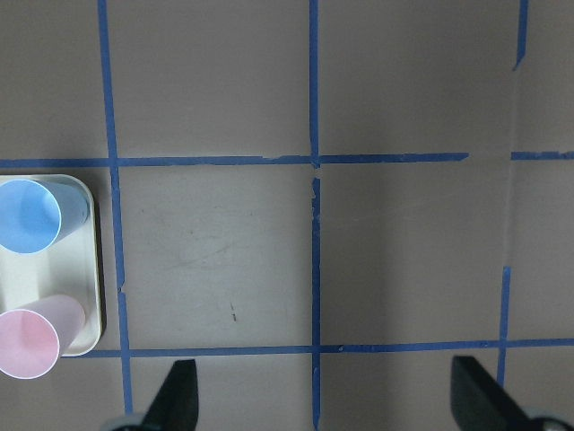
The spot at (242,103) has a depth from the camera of 49.1 cm.
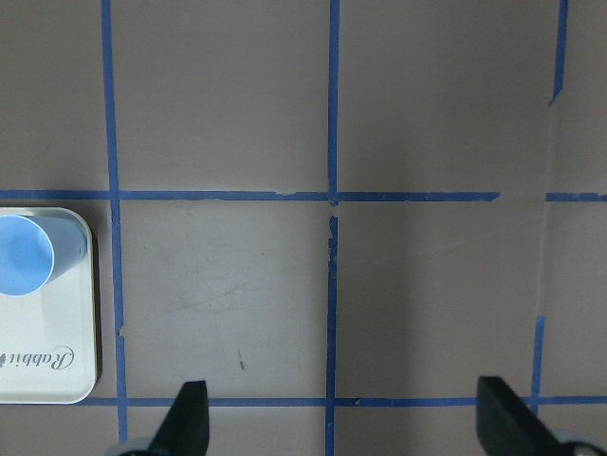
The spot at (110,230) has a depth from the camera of 49.1 cm.
